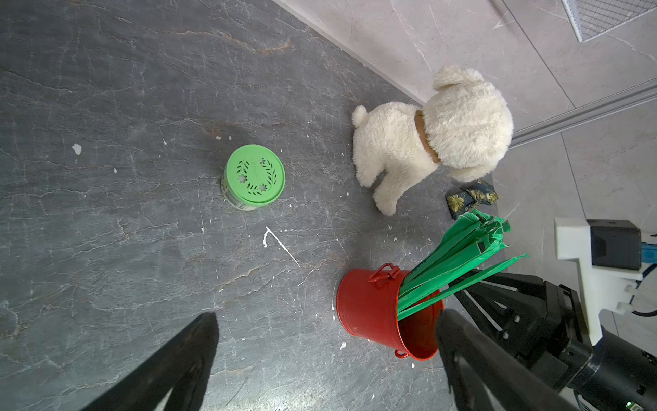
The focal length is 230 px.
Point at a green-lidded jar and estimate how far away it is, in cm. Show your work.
Location: (254, 173)
Endpoints: (225, 169), (283, 187)
Size in the image = √((283 − 225)² + (187 − 169)²) = 61 px
True size ≈ 6.6 cm
Depth = focal length × true size ÷ size in the image = 230 × 6.6 ÷ 61 = 24.9 cm
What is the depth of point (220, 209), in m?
0.278
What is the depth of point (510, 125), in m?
0.299
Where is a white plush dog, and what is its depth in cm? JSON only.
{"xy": [466, 116], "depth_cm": 30.0}
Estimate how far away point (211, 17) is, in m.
0.326
